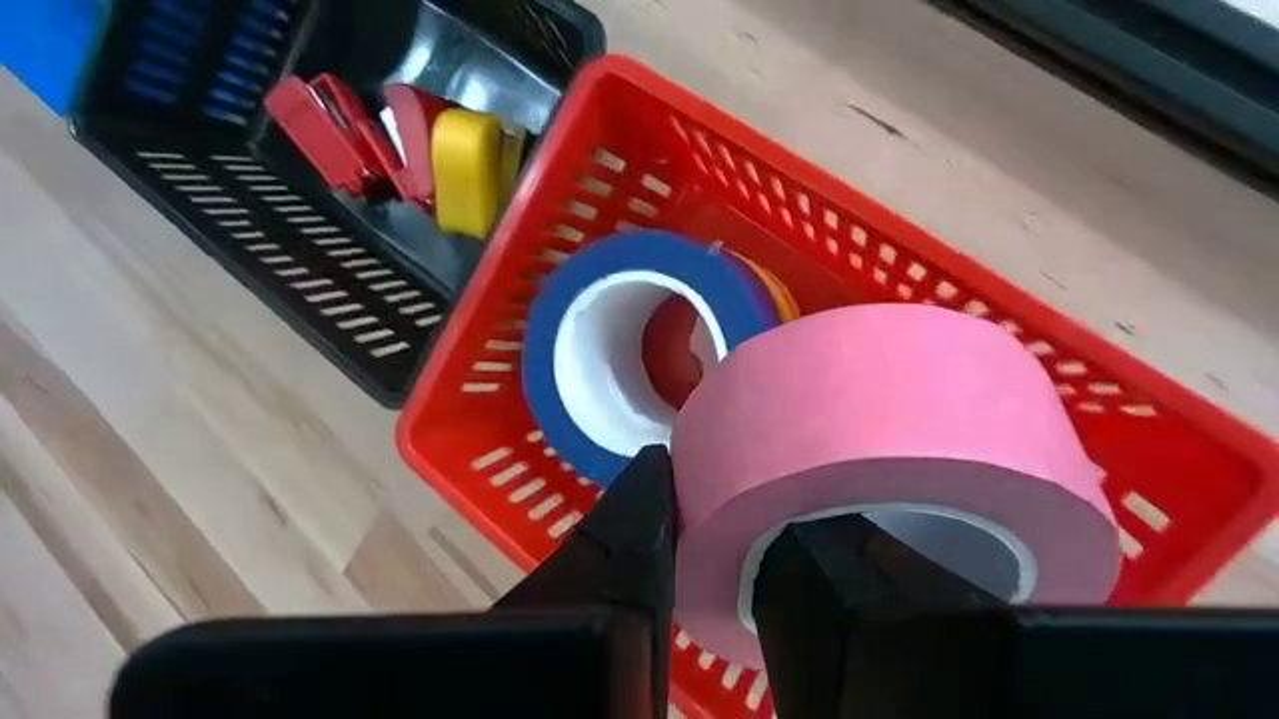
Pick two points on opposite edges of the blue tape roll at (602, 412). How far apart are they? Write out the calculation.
True size ≈ 5.9 cm
Edges: (543, 428), (710, 250)
Size in the image = √((710 − 543)² + (428 − 250)²) = 244 px
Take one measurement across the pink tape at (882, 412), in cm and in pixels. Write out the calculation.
True size ≈ 5.3 cm
Edges: (680, 509), (1075, 435)
Size in the image = √((1075 − 680)² + (509 − 435)²) = 402 px
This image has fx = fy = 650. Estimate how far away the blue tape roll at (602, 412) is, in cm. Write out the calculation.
Distance from the camera = focal length × true size ÷ size in the image = 650 × 5.9 ÷ 244 = 15.7 cm
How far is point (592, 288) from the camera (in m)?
0.151
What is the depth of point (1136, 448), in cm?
13.0
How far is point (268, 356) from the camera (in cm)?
26.5
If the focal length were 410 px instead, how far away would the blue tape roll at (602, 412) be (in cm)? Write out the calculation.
Distance from the camera = focal length × true size ÷ size in the image = 410 × 5.9 ÷ 244 = 9.9 cm
